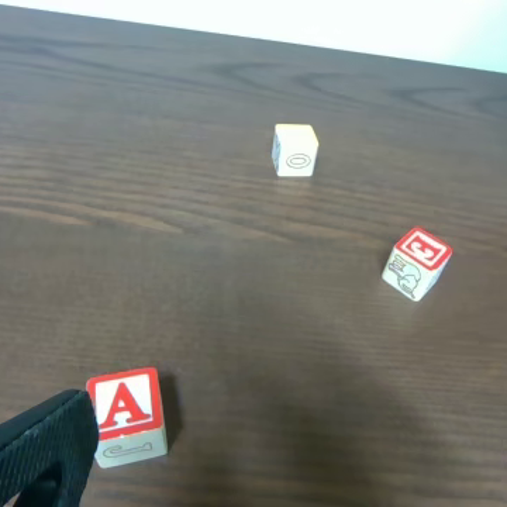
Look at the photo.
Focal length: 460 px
How far is it from the fingertips to the block seen at x=421, y=252? Use centimeters. Answer: about 21.1 centimetres
